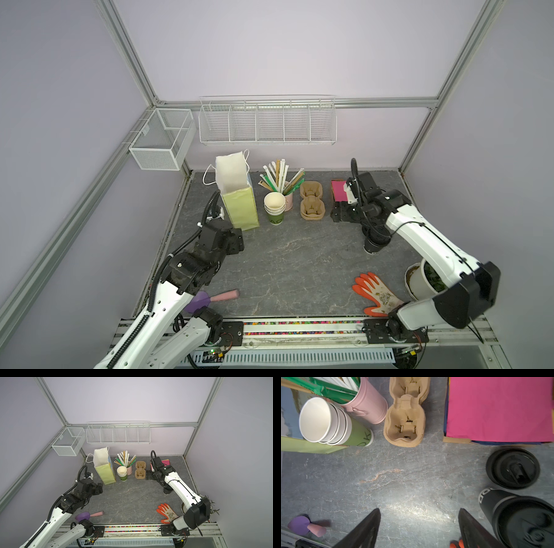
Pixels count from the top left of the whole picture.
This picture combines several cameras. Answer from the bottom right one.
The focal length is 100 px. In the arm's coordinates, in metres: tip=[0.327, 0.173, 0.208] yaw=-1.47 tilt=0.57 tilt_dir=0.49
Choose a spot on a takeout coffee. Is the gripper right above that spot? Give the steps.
Takeout coffee: pixel (523, 519)
Going straight down, the gripper lands at: (433, 481)
Gap right in the image ≈ 0.136 m
Gap up in the image ≈ -0.029 m
Image right, in the arm's axes = (cos(yaw), sin(yaw)) = (cos(-1.47), sin(-1.47)) = (0.101, -0.995)
Image up, in the arm's axes = (-sin(yaw), cos(yaw)) = (0.995, 0.101)
Move = gap right * image right + gap up * image up = 0.136 * (0.101, -0.995) + (-0.029) * (0.995, 0.101) = (-0.015, -0.138) m
Target = tip + move = (0.327, 0.173) + (-0.015, -0.138) = (0.312, 0.035) m
Distance to move = sqrt((-0.015)^2 + (-0.138)^2) = 0.139 m
Lined up (within 0.02 m)? 0.139 >= 0.02, so no
